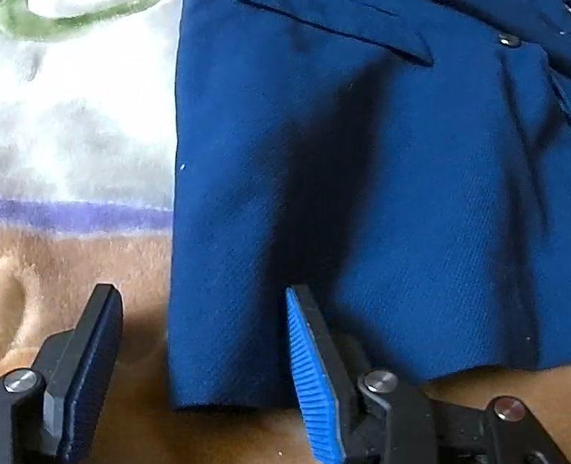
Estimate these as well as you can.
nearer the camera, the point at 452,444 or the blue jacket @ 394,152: the point at 452,444
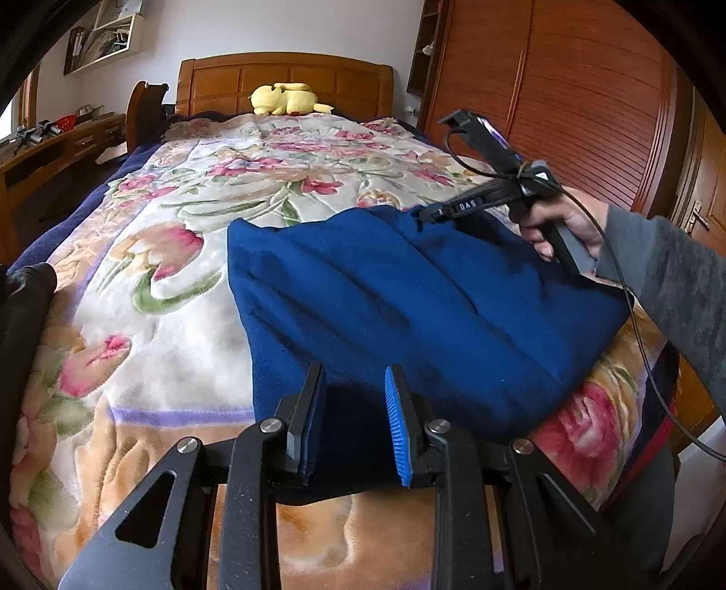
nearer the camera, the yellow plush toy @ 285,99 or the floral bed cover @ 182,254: the floral bed cover
